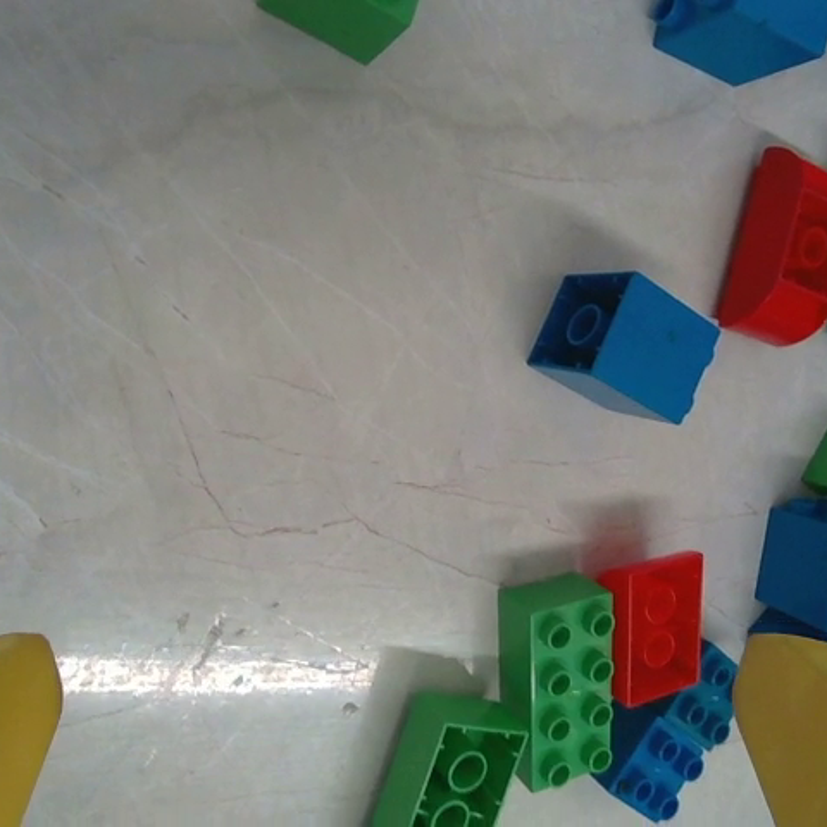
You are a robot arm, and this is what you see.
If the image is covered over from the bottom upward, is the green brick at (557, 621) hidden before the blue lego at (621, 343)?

yes

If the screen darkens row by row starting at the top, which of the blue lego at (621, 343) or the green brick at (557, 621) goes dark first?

the blue lego

